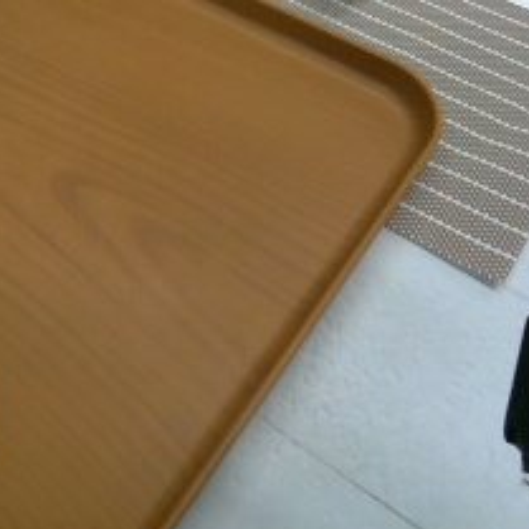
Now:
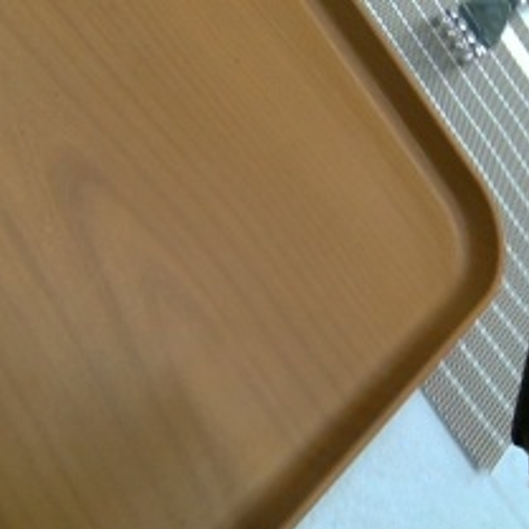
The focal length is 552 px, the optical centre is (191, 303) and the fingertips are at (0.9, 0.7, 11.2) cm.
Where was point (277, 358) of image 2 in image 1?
[255, 250]
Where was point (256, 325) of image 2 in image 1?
[231, 233]
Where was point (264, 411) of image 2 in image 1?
[256, 290]
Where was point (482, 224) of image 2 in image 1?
[413, 92]
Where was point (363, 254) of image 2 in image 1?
[310, 156]
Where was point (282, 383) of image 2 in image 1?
[265, 267]
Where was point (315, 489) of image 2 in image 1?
[301, 329]
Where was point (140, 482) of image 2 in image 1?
[169, 363]
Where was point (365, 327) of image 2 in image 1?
[331, 206]
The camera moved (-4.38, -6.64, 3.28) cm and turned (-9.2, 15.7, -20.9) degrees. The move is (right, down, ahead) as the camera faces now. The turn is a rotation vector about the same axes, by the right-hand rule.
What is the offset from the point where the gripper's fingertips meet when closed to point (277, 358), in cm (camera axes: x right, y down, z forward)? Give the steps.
Match in image 1: (255, 250)
Lens distortion: small
With the camera's turn undone = (255, 250) rotated by (9.2, -15.7, 20.9) degrees = (137, 159)
Shift in y = 159 - 358 = -199 px
Pixels from centre = 159 - 303 = -144 px
Depth = (focal length * move down - pixels from centre * move ahead) / shift = (552 * (-6.64) - (-144) * 3.28) / (-199) = (-3665.28 - (-472.32)) / (-199) = -3192.96 / (-199) = 16.0 cm
Right of the camera = (x - centre x) * depth / focal length = (277 - 191) * 16.0 / 552 = 2.5 cm
Down from the camera = (y - centre y) * depth / focal length = (358 - 303) * 16.0 / 552 = 1.6 cm
From the fingertips = (right, down, depth) - fingertips = (2.5, 1.6, 16.0) - (0.9, 0.7, 11.2) = (1.6, 0.9, 4.8) cm
Would the fingertips close on that exact spot? no
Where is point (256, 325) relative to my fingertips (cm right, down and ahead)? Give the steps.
Match in image 1: (231, 233)
Lens distortion: small
With the camera's turn undone = (231, 233) rotated by (9.2, -15.7, 20.9) degrees = (120, 132)
Shift in y = 132 - 325 = -193 px
Pixels from centre = 132 - 303 = -171 px
Depth = (focal length * move down - pixels from centre * move ahead) / shift = (552 * (-6.64) - (-171) * 3.28) / (-193) = (-3665.28 - (-560.88)) / (-193) = -3104.4 / (-193) = 16.1 cm
Right of the camera = (x - centre x) * depth / focal length = (256 - 191) * 16.1 / 552 = 1.9 cm
Down from the camera = (y - centre y) * depth / focal length = (325 - 303) * 16.1 / 552 = 0.6 cm
From the fingertips = (right, down, depth) - fingertips = (1.9, 0.6, 16.1) - (0.9, 0.7, 11.2) = (1.0, -0.1, 4.9) cm
Would the fingertips close on that exact spot? no
